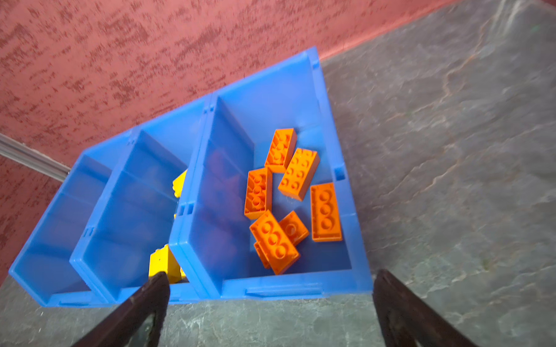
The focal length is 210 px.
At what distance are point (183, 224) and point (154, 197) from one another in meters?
0.178

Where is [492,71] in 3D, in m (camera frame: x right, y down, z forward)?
(0.269, -0.121, 0.270)

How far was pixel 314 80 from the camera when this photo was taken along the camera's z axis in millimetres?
223

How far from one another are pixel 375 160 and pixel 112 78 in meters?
0.549

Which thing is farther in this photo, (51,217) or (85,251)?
(51,217)

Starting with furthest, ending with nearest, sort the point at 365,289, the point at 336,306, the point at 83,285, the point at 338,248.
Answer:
the point at 83,285 > the point at 338,248 > the point at 336,306 > the point at 365,289

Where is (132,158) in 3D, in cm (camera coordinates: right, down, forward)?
(-22.3, -2.1, 30.8)

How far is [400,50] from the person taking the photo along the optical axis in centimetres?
34.7

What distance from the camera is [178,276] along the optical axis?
28.9 cm

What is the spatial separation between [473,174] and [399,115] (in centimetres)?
10.5

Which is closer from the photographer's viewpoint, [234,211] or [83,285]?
[234,211]

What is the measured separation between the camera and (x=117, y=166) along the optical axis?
0.299 metres

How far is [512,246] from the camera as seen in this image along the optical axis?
7.51 inches

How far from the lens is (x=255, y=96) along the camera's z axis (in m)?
0.290

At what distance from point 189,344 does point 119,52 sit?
19.39 inches

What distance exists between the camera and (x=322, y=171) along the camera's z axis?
0.956ft

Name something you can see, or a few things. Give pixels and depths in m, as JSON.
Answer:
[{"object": "containers", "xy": [280, 288], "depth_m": 0.191}]

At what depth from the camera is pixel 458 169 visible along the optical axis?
0.234 metres
